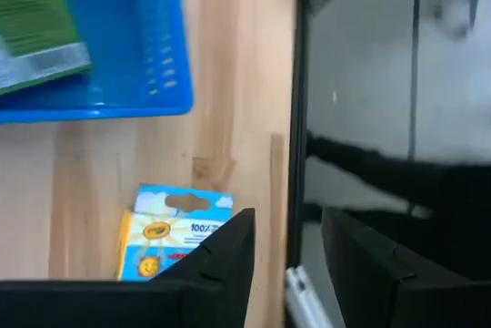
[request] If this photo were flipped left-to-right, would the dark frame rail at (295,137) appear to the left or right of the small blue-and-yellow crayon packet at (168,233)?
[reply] left
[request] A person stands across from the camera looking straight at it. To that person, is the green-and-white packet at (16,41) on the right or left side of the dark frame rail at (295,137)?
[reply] right
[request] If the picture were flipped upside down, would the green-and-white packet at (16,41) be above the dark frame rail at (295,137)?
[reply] no
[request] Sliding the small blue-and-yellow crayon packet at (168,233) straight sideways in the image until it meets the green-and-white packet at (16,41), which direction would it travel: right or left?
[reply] left
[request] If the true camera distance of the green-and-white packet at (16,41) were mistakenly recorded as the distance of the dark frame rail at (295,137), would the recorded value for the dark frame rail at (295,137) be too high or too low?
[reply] too low
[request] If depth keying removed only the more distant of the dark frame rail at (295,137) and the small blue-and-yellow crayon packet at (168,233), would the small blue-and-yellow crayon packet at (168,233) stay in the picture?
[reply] yes
